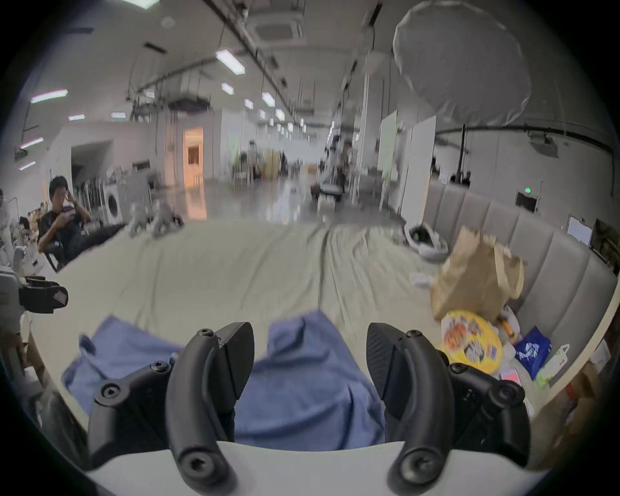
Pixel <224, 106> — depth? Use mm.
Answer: About 5269 mm from the camera.
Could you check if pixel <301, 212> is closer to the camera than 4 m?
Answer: yes
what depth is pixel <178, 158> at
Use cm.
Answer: 543.7 cm.
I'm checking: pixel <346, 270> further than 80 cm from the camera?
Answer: no
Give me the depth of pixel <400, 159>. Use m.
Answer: Looks like 3.218 m.
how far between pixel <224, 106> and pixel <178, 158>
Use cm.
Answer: About 273.0 cm, straight-line.
